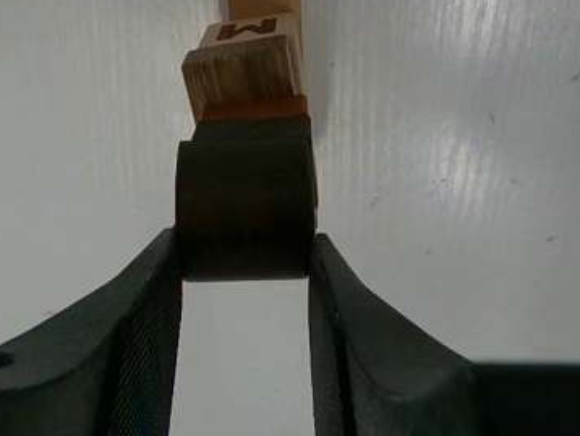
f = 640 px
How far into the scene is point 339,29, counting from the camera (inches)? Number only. 8.9
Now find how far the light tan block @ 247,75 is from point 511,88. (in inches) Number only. 4.5
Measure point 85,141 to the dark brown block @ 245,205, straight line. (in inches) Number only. 5.0
